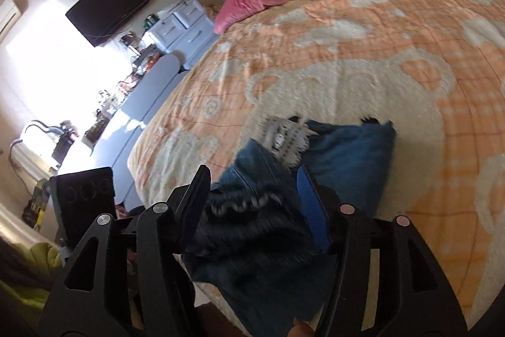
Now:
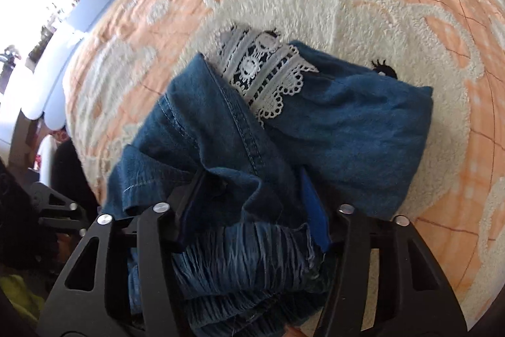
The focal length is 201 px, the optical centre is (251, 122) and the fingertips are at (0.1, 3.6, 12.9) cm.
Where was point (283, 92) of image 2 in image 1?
[299, 150]
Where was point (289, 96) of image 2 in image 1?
[302, 151]
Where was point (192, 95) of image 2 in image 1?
[248, 163]
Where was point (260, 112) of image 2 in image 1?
[287, 164]
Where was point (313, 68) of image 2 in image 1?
[314, 133]
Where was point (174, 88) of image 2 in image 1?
[238, 162]
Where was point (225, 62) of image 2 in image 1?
[266, 140]
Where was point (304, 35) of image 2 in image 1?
[316, 114]
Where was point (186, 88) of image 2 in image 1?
[244, 160]
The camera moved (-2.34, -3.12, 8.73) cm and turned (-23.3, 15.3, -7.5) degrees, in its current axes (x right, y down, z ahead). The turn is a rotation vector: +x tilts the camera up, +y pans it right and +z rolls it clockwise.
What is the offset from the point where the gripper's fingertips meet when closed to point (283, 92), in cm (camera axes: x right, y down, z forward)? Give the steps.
In image 1: (299, 150)
Lens distortion: small
With the camera's turn undone = (299, 150) rotated by (23.3, -15.3, 7.5) degrees = (246, 69)
Parallax in x = 246 − 283 = -37 px
Pixels from centre = 246 − 251 = -5 px
Depth = (focal length × move right − pixels from centre × move ahead) / parallax = (201 × (-2.34) − (-5) × 8.73) / (-37) = (-470.34 − (-43.65)) / (-37) = -426.69 / (-37) = 11.5 cm
Right of the camera = (x − centre x) × depth / focal length = (283 − 251) × 11.5 / 201 = 1.8 cm
Down from the camera = (y − centre y) × depth / focal length = (92 − 122) × 11.5 / 201 = -1.7 cm
From the fingertips = (right, down, depth) − fingertips = (1.8, -1.7, 11.5) − (0.1, 3.6, 12.9) = (1.7, -5.3, -1.4) cm
Between the fingers? no
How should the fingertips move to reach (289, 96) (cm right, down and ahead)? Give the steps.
In image 1: (302, 151)
Lens distortion: small
With the camera's turn undone = (302, 151) rotated by (23.3, -15.3, 7.5) degrees = (248, 71)
Parallax in x = 248 − 289 = -41 px
Pixels from centre = 248 − 251 = -3 px
Depth = (focal length × move right − pixels from centre × move ahead) / parallax = (201 × (-2.34) − (-3) × 8.73) / (-41) = (-470.34 − (-26.19)) / (-41) = -444.15 / (-41) = 10.8 cm
Right of the camera = (x − centre x) × depth / focal length = (289 − 251) × 10.8 / 201 = 2.0 cm
Down from the camera = (y − centre y) × depth / focal length = (96 − 122) × 10.8 / 201 = -1.4 cm
From the fingertips = (right, down, depth) − fingertips = (2.0, -1.4, 10.8) − (0.1, 3.6, 12.9) = (1.9, -5.0, -2.1) cm
Between the fingers? no
